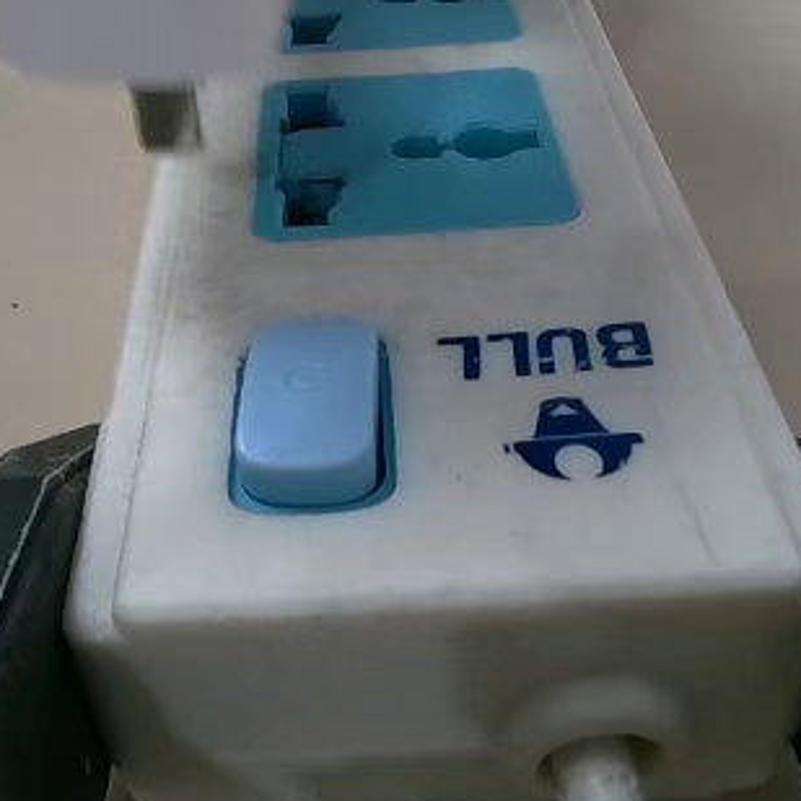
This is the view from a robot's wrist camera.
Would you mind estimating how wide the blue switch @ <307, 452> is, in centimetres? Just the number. 1.1
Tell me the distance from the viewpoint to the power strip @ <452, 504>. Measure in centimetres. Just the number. 7.3
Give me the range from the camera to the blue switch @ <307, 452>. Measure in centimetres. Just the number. 7.3
